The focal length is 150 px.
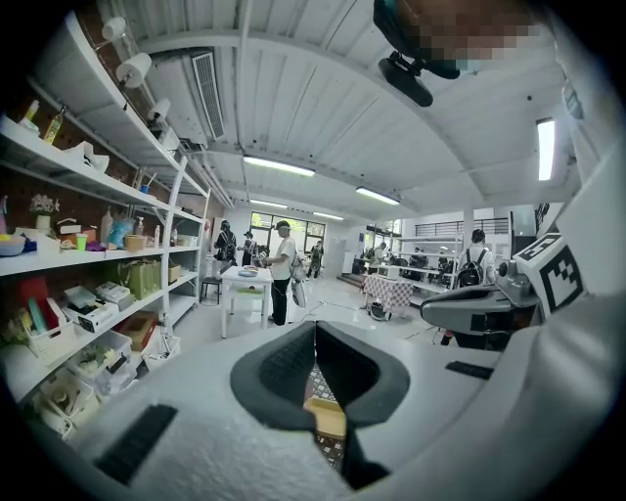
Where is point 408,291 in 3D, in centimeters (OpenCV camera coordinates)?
(191.3, 83.5, 263.1)

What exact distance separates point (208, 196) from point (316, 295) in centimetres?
328.9

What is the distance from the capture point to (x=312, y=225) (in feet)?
16.838

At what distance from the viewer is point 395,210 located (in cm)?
454.9

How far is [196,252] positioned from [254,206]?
3257mm

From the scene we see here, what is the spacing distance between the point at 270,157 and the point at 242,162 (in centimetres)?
89.7

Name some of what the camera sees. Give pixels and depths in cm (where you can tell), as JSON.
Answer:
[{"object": "white table", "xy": [246, 279], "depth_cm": 158.6}, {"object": "container", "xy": [326, 417]}]

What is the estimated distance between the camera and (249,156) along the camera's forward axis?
2.012 metres

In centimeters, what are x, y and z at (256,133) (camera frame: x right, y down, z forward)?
(-91.8, -188.8, 194.9)

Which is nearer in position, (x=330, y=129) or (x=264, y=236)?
(x=330, y=129)

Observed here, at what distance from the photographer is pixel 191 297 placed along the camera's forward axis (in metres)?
1.979

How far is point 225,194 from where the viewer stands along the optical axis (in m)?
3.981

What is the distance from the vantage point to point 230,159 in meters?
2.727

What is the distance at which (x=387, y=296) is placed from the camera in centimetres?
255.6

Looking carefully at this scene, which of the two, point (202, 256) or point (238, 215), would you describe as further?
point (238, 215)

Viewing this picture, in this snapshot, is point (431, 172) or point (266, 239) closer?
point (431, 172)

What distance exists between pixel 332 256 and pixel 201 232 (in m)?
3.976

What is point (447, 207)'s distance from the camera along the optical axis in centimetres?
319.1
